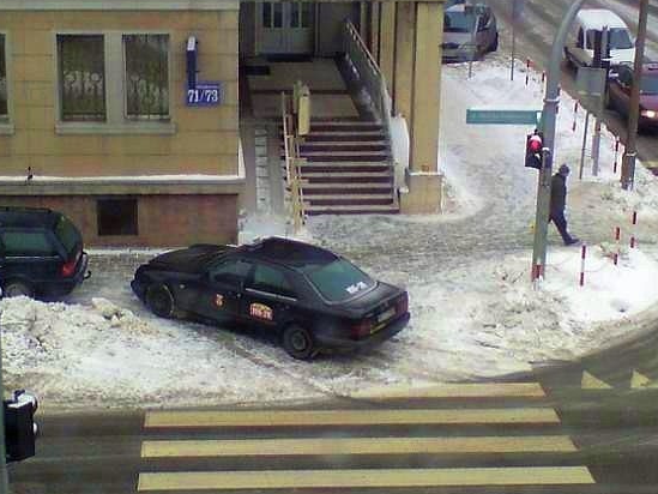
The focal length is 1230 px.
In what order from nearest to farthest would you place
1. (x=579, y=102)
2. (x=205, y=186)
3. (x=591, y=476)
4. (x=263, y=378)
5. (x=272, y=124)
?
(x=591, y=476)
(x=263, y=378)
(x=205, y=186)
(x=272, y=124)
(x=579, y=102)

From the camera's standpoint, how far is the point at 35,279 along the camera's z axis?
19105mm

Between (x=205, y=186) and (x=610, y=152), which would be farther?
(x=610, y=152)

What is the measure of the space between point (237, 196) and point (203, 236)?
3.30 ft

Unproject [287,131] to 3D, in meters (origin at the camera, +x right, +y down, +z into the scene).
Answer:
(-0.89, -2.45, 26.06)

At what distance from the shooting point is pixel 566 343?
18142 millimetres

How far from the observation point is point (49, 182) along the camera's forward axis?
73.1ft

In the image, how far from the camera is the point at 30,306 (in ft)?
57.4

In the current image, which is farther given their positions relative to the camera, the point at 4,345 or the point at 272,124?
the point at 272,124

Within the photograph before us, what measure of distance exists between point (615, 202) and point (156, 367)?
1260cm

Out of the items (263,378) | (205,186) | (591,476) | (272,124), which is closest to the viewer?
(591,476)

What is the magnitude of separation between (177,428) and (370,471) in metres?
2.58

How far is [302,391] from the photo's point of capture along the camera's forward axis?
16.3 meters

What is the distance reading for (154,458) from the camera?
46.2 ft

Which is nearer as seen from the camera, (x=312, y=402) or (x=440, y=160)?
(x=312, y=402)

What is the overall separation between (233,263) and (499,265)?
17.0 ft

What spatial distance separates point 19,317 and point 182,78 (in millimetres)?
6612

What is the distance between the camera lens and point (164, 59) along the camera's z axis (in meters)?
22.2

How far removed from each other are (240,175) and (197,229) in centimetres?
129

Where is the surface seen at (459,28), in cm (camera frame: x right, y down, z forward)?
(396, -663, 3736)

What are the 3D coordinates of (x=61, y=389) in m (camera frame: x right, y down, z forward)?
(-3.46, 1.84, 15.93)

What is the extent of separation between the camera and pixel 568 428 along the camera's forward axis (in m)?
15.2

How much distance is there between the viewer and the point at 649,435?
49.2 feet
